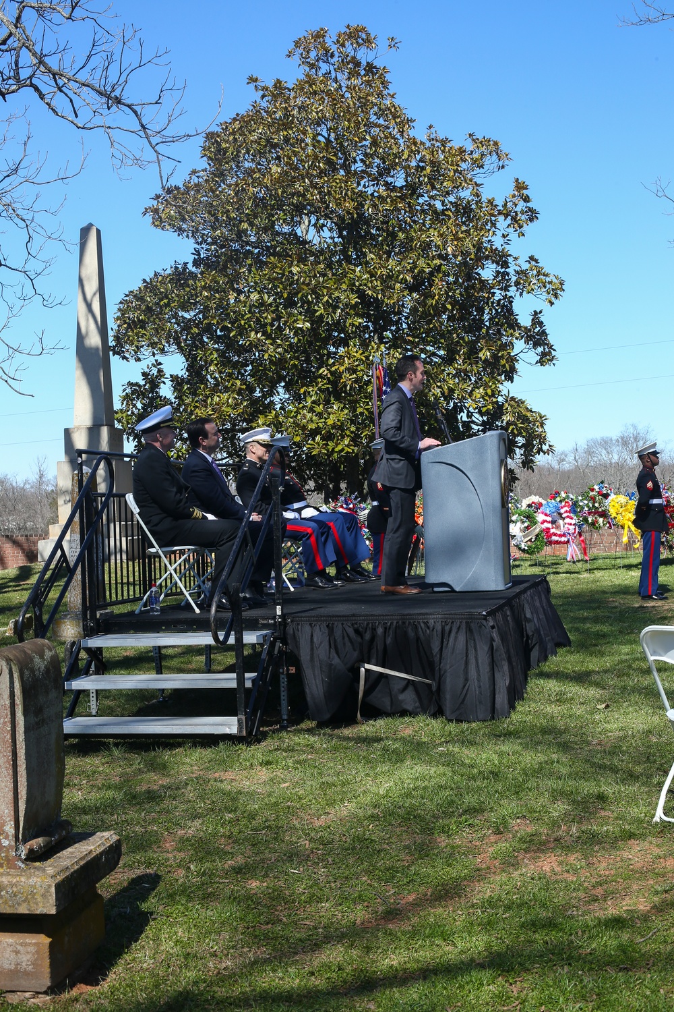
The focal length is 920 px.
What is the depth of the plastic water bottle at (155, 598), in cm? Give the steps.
Opposite edges: (154, 581), (154, 613)
Actual span ≈ 23.4 cm
Span in the image = 613 − 581 = 32 px
Depth = focal length × actual span / span in the image = 920 × 23.4 / 32 = 672.8 cm
